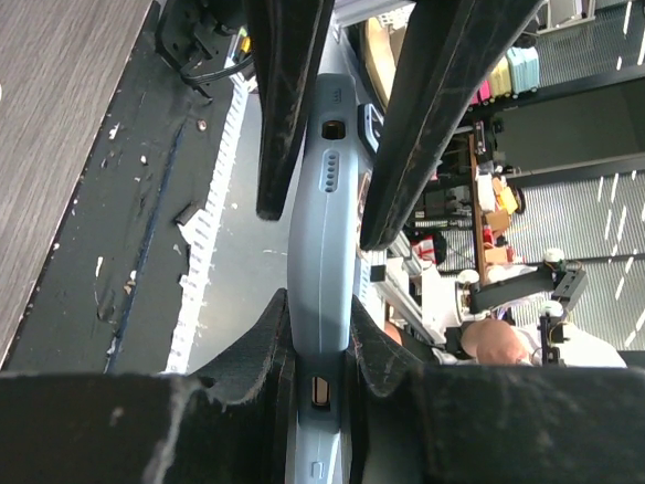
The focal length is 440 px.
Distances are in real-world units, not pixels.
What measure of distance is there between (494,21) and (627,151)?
5084 millimetres

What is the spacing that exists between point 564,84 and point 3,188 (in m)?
5.170

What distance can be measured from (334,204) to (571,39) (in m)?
5.496

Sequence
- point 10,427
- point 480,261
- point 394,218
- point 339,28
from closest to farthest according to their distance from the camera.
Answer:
point 10,427 → point 394,218 → point 339,28 → point 480,261

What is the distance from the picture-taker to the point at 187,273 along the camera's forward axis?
34.6cm

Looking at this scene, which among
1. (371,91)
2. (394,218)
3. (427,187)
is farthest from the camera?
(427,187)

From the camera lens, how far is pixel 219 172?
39.9 centimetres

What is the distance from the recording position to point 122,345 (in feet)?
0.926

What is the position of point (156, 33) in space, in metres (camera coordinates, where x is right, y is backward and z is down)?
(-0.133, -0.346, -0.167)

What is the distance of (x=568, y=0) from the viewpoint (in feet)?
2.703

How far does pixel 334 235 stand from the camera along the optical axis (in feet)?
0.258

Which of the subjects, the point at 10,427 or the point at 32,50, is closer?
the point at 10,427

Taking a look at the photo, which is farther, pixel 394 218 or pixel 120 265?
pixel 120 265

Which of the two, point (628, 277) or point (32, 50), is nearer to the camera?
point (32, 50)

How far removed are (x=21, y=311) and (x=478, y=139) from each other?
3.147 m

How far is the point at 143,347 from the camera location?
0.975ft

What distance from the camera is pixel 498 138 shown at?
15.234 feet

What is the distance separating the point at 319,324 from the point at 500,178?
10.625 feet

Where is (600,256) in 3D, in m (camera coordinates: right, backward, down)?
(2.661, -4.086, 0.143)

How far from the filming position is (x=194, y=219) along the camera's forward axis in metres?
0.361

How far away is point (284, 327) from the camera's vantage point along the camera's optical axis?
4.00 inches

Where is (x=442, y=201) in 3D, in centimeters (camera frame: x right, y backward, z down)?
(100.8, -363.7, -33.9)

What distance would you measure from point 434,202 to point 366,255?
311.2 cm
